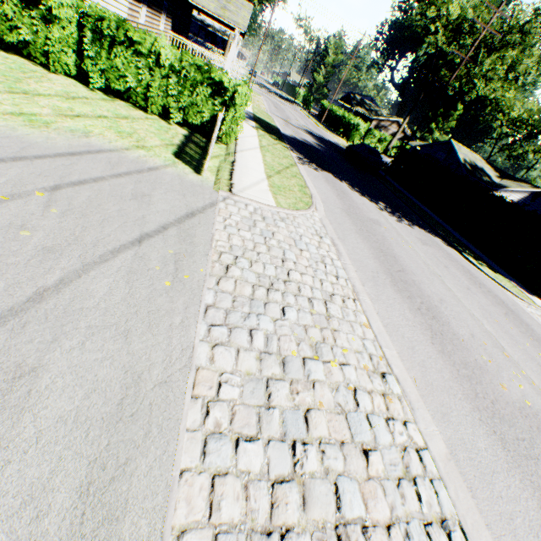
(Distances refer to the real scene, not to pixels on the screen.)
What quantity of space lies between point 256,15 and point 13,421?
89972mm

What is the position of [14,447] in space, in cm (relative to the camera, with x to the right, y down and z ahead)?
(-195, 135, 206)

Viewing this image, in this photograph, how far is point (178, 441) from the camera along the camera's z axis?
252cm

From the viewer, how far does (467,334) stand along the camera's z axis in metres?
6.88

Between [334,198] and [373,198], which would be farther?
[373,198]

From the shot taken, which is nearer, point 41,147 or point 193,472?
point 193,472

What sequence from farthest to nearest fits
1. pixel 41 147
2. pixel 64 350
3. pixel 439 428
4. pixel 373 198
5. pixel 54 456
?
pixel 373 198
pixel 41 147
pixel 439 428
pixel 64 350
pixel 54 456

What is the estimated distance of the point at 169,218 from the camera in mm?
5281

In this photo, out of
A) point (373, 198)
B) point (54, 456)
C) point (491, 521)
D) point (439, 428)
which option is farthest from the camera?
point (373, 198)

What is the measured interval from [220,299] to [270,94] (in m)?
56.2

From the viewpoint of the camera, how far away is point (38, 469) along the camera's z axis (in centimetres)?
203

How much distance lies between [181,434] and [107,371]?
3.20 ft

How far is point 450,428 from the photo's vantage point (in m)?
4.09

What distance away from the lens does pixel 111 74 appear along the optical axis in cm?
883

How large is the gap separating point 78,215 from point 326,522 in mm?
5111

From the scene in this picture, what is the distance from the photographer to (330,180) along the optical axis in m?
14.2

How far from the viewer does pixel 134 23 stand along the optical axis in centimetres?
1481

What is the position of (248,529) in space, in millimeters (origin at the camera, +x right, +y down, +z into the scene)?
(-179, 2149, 2244)

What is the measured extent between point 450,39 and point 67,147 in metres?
62.3

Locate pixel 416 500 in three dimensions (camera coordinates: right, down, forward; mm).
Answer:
(1615, 2542, 2996)

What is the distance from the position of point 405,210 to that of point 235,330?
1638 centimetres

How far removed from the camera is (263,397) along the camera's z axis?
3188 millimetres
